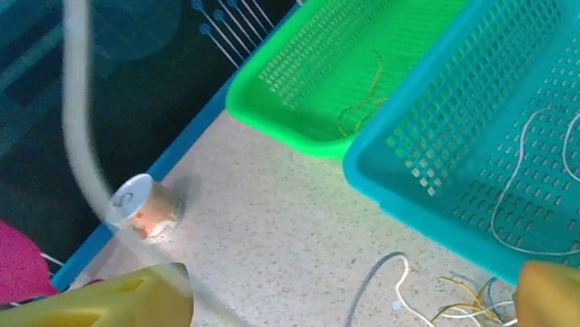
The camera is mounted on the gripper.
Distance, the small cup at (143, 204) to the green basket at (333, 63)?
30.9 cm
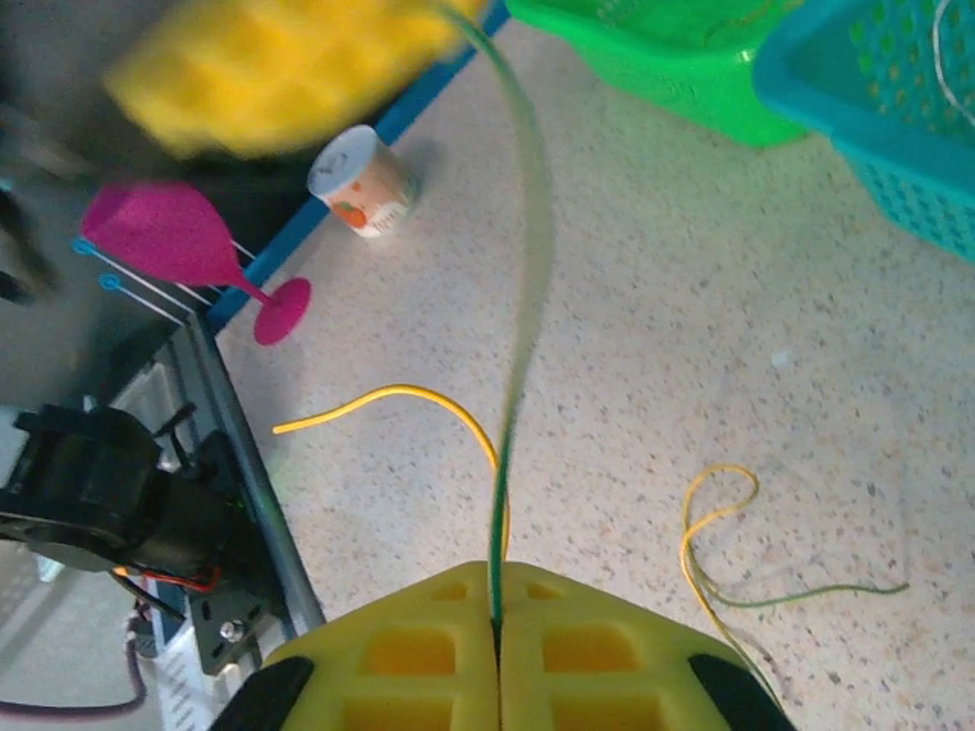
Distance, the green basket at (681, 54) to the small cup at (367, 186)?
28.0 cm
